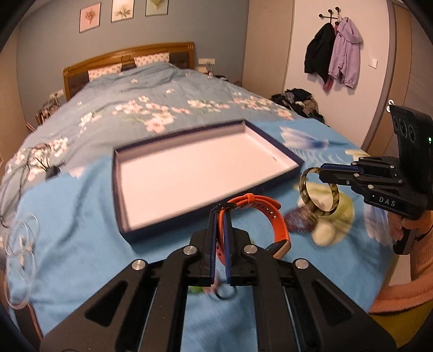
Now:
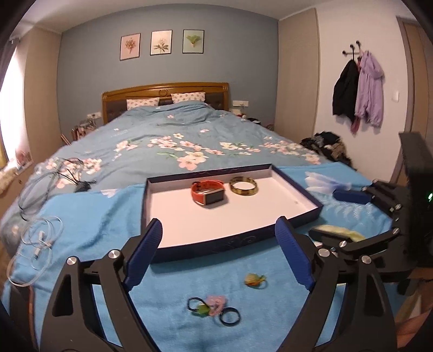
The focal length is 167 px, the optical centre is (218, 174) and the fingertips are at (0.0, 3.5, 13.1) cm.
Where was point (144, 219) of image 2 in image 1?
[116, 194]
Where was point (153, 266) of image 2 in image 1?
[134, 245]
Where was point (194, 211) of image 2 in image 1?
[168, 178]
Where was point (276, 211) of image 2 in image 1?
[254, 168]
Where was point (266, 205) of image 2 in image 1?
[243, 163]
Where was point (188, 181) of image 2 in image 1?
[157, 145]
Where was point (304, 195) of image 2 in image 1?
[282, 151]
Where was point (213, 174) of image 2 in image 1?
[183, 135]
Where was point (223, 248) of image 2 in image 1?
[204, 215]
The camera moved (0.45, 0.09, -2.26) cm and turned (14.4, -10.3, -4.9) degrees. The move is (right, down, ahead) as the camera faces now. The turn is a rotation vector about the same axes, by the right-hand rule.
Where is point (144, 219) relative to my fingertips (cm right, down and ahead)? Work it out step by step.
Match in image 1: (116, 194)
Lens distortion: too large to triangulate
Estimated depth ~ 22.8 cm
Right of the camera ~ -11.1 cm
Down from the camera ~ 6.8 cm
Offset = (right, down, depth) - fingertips = (-11.1, 6.8, 22.8) - (0.0, 3.5, 13.1) = (-11.1, 3.3, 9.7) cm
If I closed now, would that point be between the fingertips? no
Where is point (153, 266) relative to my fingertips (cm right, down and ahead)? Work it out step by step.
Match in image 1: (134, 245)
Lens distortion: too large to triangulate
Estimated depth ~ 18.0 cm
Right of the camera ~ -8.4 cm
Down from the camera ~ 11.8 cm
Offset = (right, down, depth) - fingertips = (-8.4, 11.8, 18.0) - (0.0, 3.5, 13.1) = (-8.4, 8.3, 4.9) cm
If I closed now, would that point be between the fingertips? no
